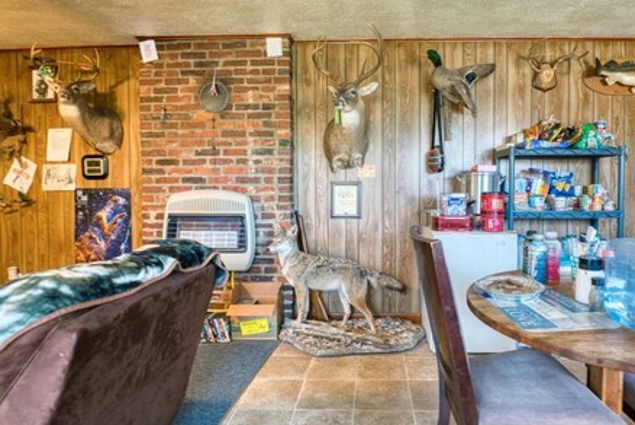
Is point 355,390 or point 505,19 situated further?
point 505,19

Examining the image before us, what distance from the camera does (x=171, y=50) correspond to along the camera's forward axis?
3.37 m

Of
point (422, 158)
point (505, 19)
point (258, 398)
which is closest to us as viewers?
point (258, 398)

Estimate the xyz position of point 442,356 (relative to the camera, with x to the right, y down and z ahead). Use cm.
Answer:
(45, 51, 134)

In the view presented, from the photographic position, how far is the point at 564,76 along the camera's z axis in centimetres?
304

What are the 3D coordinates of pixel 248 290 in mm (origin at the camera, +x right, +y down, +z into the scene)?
(-544, 645, 3352)

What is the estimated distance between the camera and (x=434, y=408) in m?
2.05

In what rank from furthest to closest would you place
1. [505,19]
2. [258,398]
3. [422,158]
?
[422,158]
[505,19]
[258,398]

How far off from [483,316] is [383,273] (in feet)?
6.60

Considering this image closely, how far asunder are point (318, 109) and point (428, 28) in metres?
1.09

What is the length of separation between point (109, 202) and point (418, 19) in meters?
3.08

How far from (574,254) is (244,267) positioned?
247 cm

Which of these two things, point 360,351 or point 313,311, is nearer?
point 360,351

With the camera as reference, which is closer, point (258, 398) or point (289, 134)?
point (258, 398)

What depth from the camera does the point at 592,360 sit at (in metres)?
0.95

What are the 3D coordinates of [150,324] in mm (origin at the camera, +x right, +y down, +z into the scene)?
(-522, 354, 1333)

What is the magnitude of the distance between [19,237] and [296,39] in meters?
3.10

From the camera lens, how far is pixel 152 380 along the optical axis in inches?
59.7

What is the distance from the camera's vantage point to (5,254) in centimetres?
398

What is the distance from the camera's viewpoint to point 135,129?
12.1 feet

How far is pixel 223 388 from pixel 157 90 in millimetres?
2413

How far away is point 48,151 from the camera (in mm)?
3840

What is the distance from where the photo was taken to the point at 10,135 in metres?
3.87
